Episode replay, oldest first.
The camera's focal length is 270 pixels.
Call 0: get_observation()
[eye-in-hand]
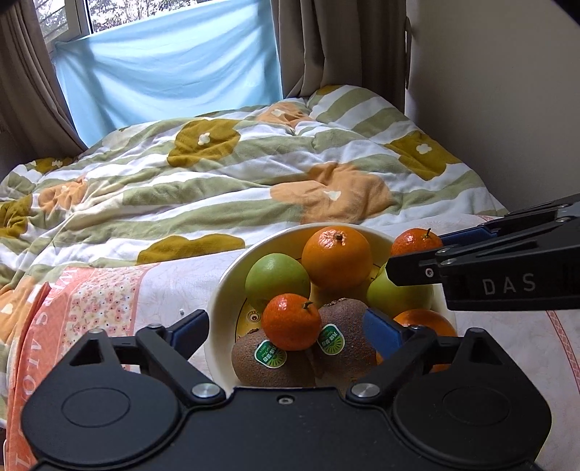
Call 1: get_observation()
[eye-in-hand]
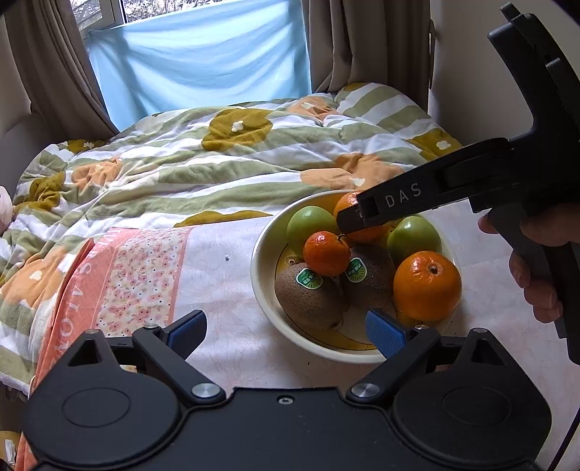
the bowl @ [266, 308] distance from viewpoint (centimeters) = 21
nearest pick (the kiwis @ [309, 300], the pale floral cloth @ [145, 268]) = kiwis
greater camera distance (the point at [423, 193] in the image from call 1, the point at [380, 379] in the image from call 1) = point at [423, 193] in the image from call 1
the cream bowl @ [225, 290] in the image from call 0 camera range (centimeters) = 22
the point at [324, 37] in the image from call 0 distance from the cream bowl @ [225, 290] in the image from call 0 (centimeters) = 106
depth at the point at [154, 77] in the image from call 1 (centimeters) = 111
